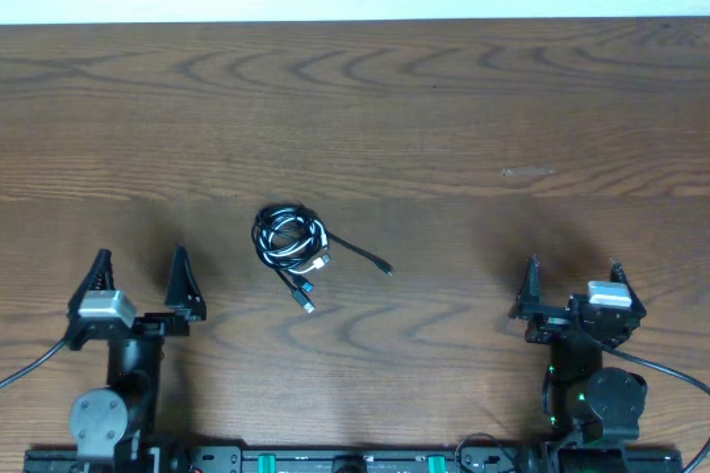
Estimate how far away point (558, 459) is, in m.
0.64
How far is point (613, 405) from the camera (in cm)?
58.1
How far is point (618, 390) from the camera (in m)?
0.59
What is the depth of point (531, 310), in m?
0.70
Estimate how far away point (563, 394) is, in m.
0.66
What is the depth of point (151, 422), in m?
0.65
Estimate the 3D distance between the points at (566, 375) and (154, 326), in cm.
45.7
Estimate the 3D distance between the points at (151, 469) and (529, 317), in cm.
46.4
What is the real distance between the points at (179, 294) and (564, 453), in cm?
44.6
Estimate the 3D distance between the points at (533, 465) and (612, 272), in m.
0.25
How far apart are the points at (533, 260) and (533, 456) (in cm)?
23.1
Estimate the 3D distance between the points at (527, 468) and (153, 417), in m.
0.43
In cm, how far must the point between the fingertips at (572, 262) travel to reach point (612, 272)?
4.8
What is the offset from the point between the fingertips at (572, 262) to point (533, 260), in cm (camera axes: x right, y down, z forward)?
-5.1, -0.2, -0.4
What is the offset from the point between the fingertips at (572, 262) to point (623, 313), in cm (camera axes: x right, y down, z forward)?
3.7, 5.8, -4.9
